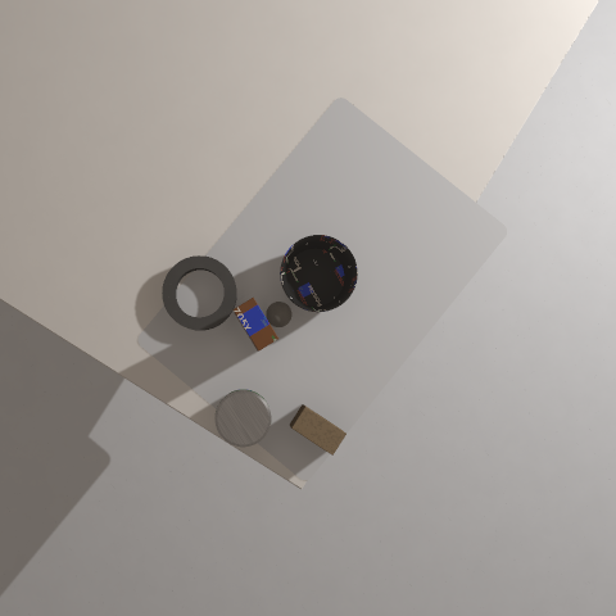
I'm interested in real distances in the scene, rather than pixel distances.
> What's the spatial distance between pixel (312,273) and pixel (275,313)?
about 95 mm
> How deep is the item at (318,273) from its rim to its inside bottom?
about 54 mm
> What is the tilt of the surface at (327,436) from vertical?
about 90 deg
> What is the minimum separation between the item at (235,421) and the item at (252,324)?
about 60 mm
